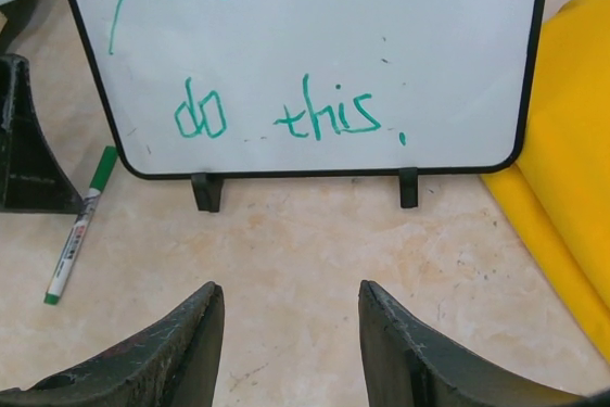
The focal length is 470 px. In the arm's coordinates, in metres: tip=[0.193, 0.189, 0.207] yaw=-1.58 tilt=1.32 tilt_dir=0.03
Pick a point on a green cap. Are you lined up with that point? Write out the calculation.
Green cap: pixel (98, 183)
Where the gripper would land, going straight down: (335, 377)
Offset right in the image ~ -0.198 m
Offset up in the image ~ 0.160 m
Image right, in the arm's axes = (cos(yaw), sin(yaw)) = (cos(-1.58), sin(-1.58)) = (-0.009, -1.000)
Image up, in the arm's axes = (-sin(yaw), cos(yaw)) = (1.000, -0.009)
Move = offset right * image right + offset up * image up = -0.198 * (-0.009, -1.000) + 0.160 * (1.000, -0.009) = (0.162, 0.197) m
New position = tip + move = (0.193, 0.189) + (0.162, 0.197) = (0.355, 0.386) m
Length of the move = sqrt(0.162**2 + 0.197**2) = 0.255 m
Lined up (within 0.02 m)? 0.255 >= 0.02, so no
